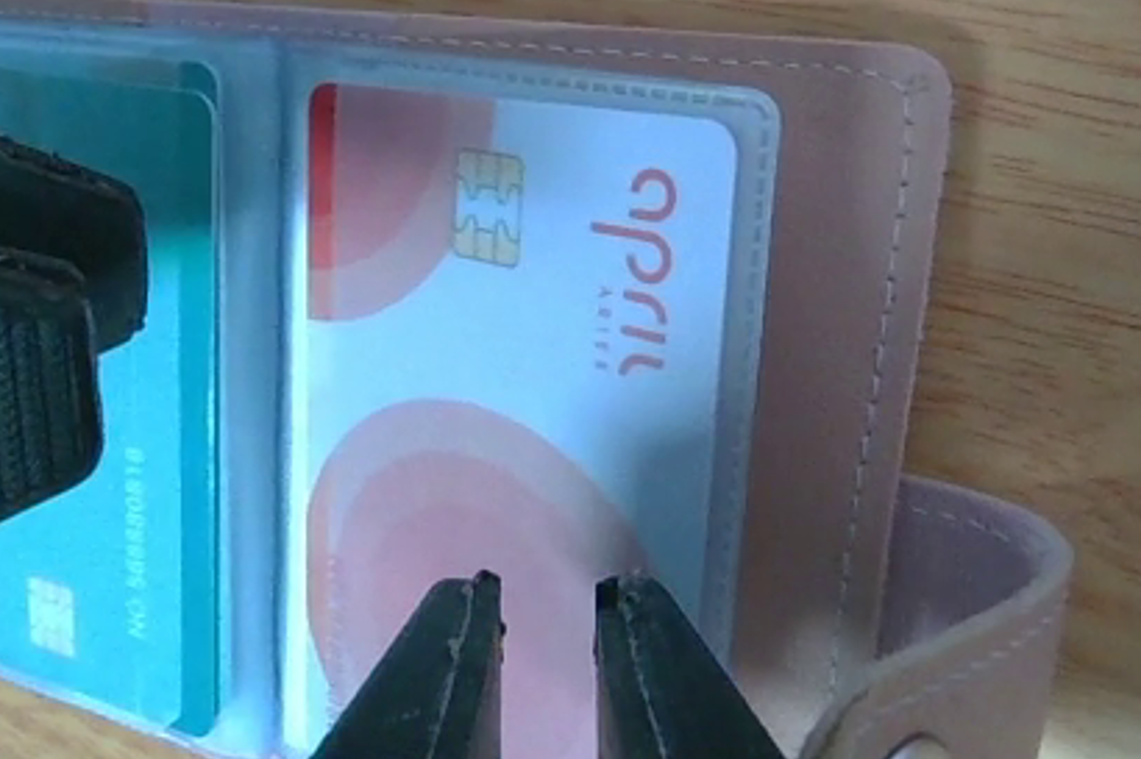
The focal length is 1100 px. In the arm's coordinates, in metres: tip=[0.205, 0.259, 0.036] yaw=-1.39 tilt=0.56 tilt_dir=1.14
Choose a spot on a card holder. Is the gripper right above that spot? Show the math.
Card holder: at (538, 301)
Spot straight below the gripper: (619, 570)
Gap right in the image ≈ -0.009 m
Gap up in the image ≈ 0.026 m
Image right, in the arm's axes = (cos(yaw), sin(yaw)) = (cos(-1.39), sin(-1.39)) = (0.180, -0.984)
Image up, in the arm's axes = (-sin(yaw), cos(yaw)) = (0.984, 0.180)
Move = gap right × image right + gap up × image up = -0.009 × (0.180, -0.984) + 0.026 × (0.984, 0.180) = (0.024, 0.014) m
New position = tip + move = (0.205, 0.259) + (0.024, 0.014) = (0.229, 0.273) m
Distance to move = √(0.024² + 0.014²) = 0.028 m
Lined up (within 0.02 m)? 0.028 ≥ 0.02, so no
